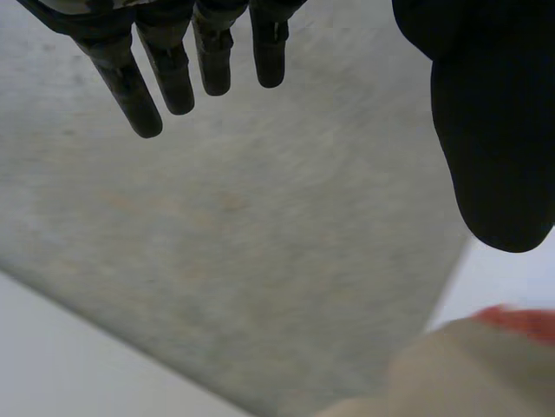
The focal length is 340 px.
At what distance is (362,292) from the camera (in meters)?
0.586

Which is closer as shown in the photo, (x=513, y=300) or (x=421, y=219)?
(x=513, y=300)

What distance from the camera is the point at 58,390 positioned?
496 mm

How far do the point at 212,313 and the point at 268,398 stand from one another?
0.179 m

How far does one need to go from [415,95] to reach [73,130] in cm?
63.0

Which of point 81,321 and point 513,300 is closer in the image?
point 513,300

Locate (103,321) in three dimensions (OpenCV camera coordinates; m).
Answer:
(-0.323, 0.204, 0.625)

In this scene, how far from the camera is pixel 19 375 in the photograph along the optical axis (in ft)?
1.601

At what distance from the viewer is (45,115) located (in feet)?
2.116

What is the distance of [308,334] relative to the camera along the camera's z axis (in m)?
0.592

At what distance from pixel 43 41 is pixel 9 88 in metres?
0.113

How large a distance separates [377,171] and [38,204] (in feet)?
2.075

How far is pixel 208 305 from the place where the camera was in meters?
0.609

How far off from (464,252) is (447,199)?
94 mm

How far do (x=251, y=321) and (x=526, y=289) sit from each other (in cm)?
40.9

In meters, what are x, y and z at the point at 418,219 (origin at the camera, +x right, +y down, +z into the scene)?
(0.239, 0.014, 0.580)

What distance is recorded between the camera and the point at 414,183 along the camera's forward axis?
0.582 meters

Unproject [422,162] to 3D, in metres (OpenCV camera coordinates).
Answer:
(0.247, -0.085, 0.582)

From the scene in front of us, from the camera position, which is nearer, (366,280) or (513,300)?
(513,300)

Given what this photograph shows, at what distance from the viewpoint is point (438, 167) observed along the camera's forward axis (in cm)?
58.0

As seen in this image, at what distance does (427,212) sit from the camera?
579mm
